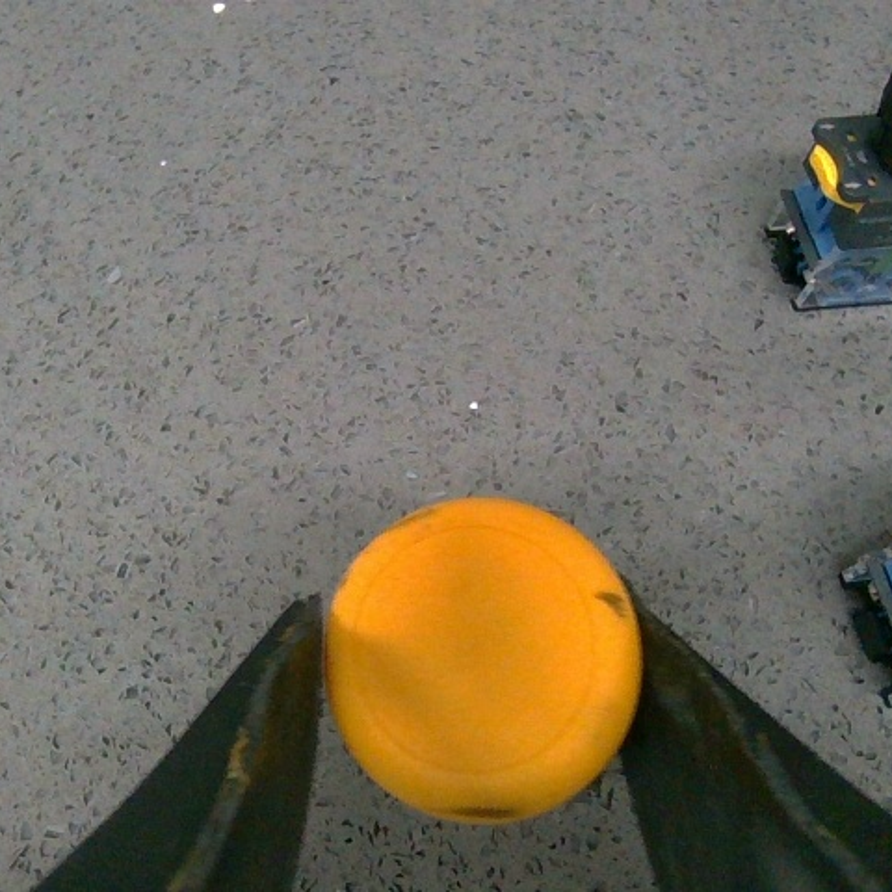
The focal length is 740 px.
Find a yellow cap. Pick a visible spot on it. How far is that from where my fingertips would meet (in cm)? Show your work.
Where the fingertips would meet: at (459, 591), depth ≈ 10.2 cm
Yellow cap: at (485, 640), depth ≈ 8.6 cm
Forward = object depth − fingertip depth = 8.6 − 10.2 = -1.6 cm
Right of the fingertips ≈ 0.1 cm
Down from the fingertips ≈ 0.3 cm
Total distance = √(forward² + right² + down²) = √((-1.6)² + 0.1² + 0.3²) = 1.6 cm
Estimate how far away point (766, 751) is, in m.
0.069
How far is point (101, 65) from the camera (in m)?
0.257
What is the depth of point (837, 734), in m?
0.149
